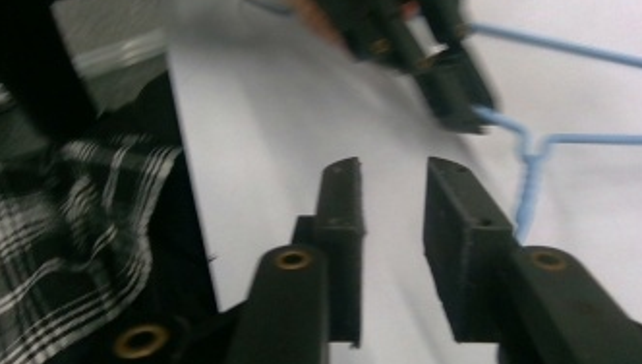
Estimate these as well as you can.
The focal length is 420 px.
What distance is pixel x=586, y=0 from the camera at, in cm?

25.7 centimeters

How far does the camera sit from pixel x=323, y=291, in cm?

6.4 centimeters

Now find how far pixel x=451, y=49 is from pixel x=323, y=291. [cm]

16.3 centimeters

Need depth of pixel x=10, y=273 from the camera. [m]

0.224 meters

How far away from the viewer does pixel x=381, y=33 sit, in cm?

17.5 centimeters

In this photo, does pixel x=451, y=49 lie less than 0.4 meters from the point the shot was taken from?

yes

